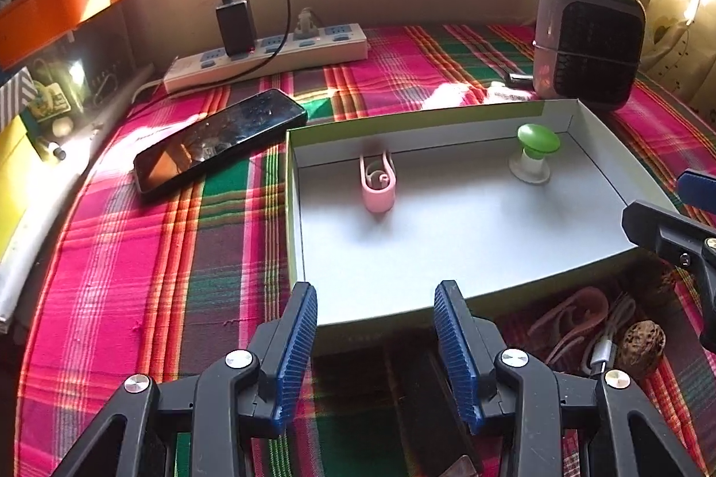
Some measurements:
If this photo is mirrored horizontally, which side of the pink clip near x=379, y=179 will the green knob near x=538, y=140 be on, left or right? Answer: left
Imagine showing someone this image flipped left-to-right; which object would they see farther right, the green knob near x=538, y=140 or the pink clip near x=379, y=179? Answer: the pink clip
